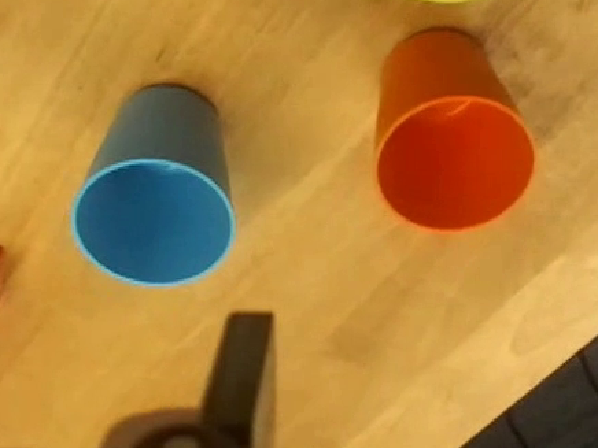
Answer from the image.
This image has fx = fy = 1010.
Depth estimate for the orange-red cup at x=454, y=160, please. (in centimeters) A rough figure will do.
51 cm

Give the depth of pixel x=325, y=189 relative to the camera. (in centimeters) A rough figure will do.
57 cm

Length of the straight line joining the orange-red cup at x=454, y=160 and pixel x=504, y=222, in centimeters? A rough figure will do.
10 cm

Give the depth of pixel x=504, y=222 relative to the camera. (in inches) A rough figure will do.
23 in

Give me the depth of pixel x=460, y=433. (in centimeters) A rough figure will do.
71 cm

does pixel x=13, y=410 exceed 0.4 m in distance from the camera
Yes

